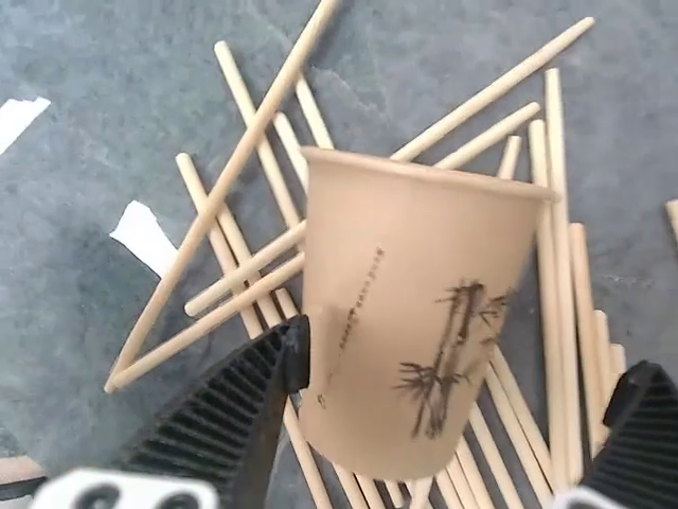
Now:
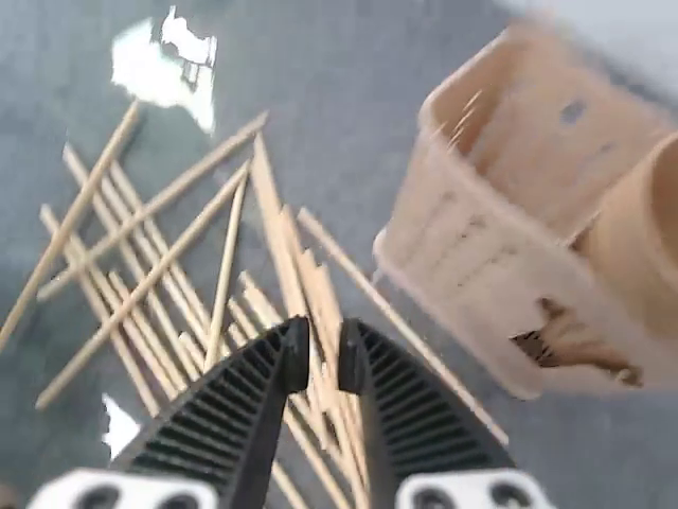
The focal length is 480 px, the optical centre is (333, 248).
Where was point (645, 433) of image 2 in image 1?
out of view
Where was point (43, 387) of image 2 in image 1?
hidden
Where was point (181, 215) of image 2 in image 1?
hidden
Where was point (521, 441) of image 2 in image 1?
out of view
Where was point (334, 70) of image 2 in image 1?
out of view
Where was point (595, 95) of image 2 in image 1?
out of view
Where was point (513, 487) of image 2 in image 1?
on the gripper
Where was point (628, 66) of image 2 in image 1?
out of view
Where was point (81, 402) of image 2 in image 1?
hidden
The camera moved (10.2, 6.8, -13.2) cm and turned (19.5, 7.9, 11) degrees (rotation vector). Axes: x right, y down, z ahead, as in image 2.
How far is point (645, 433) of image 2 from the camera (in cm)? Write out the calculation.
Same point in image 1: out of view, so can't triangulate
Depth by eye ~ 29.3 cm
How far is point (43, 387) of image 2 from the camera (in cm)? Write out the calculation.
Same point in image 1: hidden, so can't triangulate
Depth by eye ~ 28.7 cm
